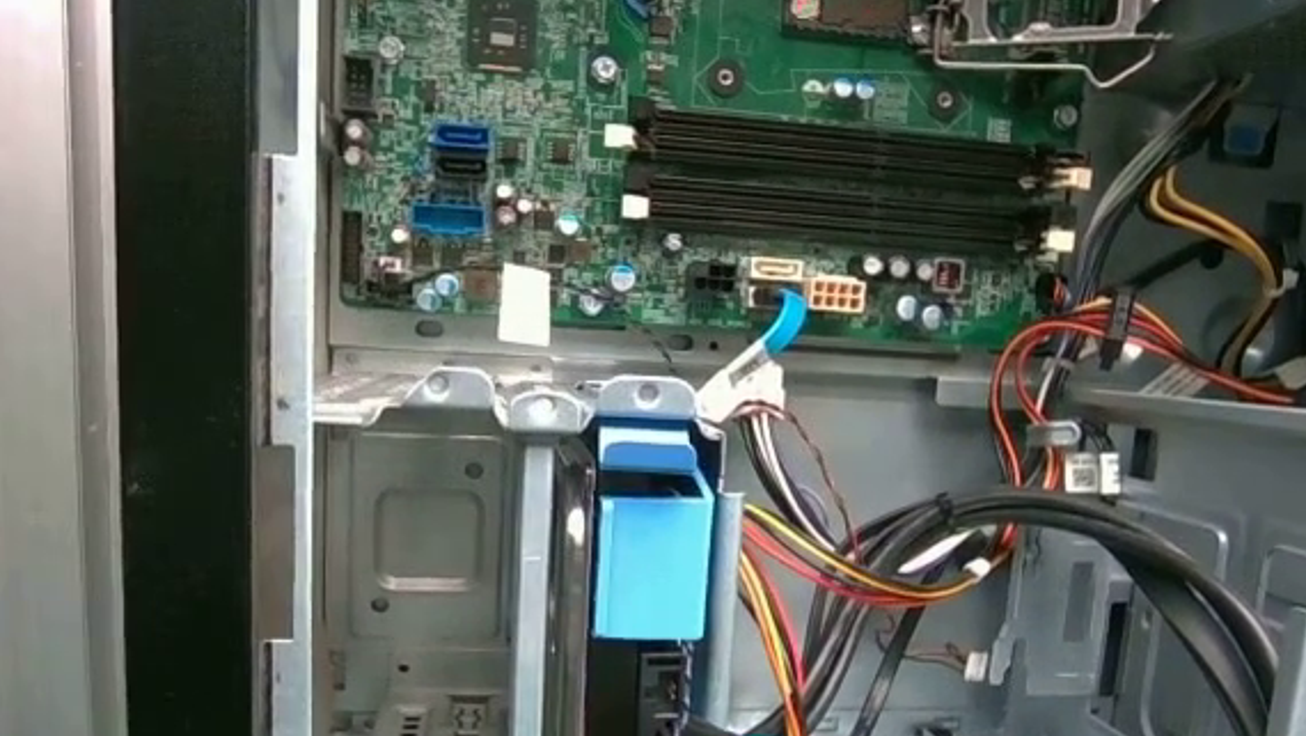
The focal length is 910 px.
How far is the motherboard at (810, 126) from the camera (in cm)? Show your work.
Actual span ≈ 24.4 cm
Edge pixels: (342, 126), (1075, 126)
Apparent span = 1075 - 342 = 733 px
Depth = focal length * actual span / apparent span = 910 * 24.4 / 733 = 30.3 cm
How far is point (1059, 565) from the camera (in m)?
0.287
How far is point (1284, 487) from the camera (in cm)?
22.5
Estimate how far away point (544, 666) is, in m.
0.173
